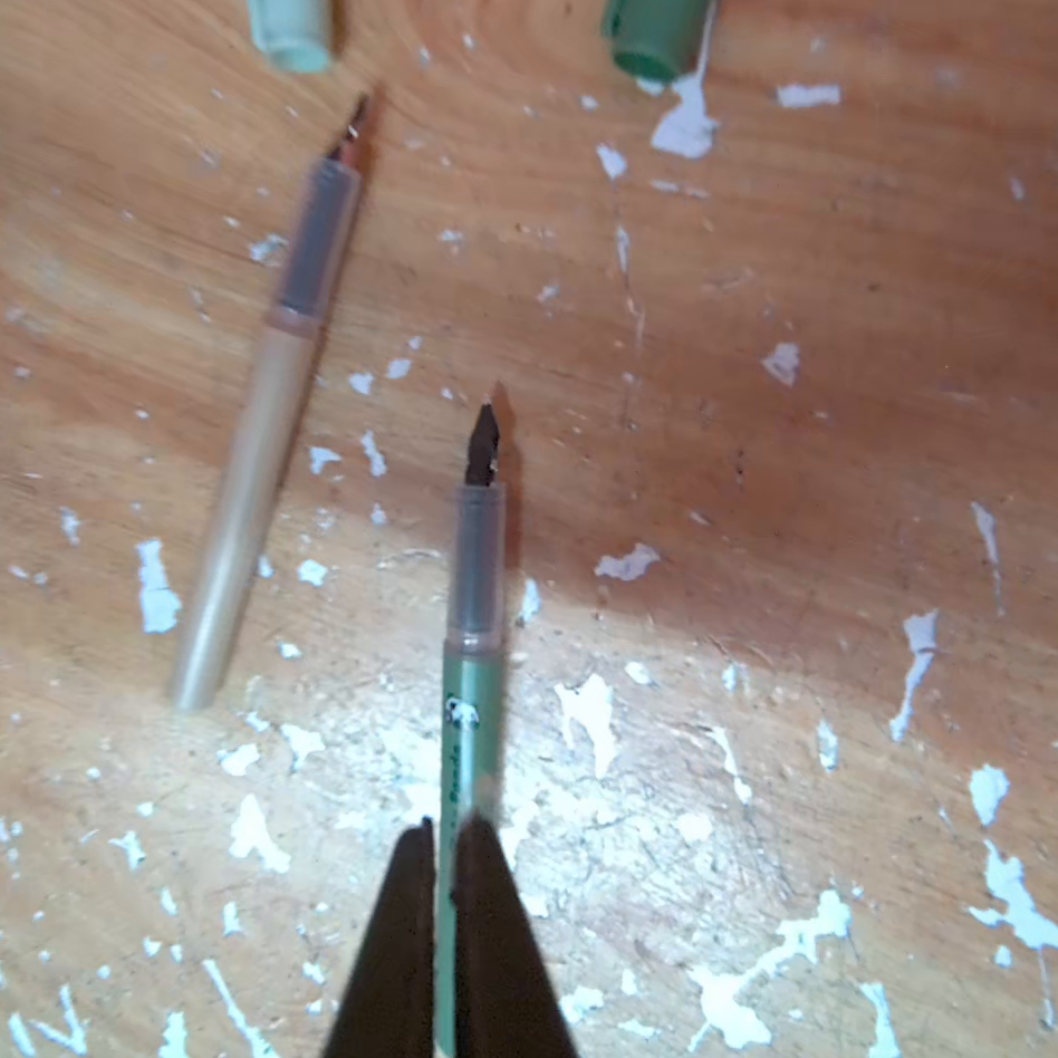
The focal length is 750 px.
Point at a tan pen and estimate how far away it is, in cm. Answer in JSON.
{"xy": [281, 378], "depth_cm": 14.7}
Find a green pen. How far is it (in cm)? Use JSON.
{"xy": [474, 662], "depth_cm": 14.7}
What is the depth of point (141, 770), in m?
0.173
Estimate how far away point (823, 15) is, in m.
0.130
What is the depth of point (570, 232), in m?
0.142
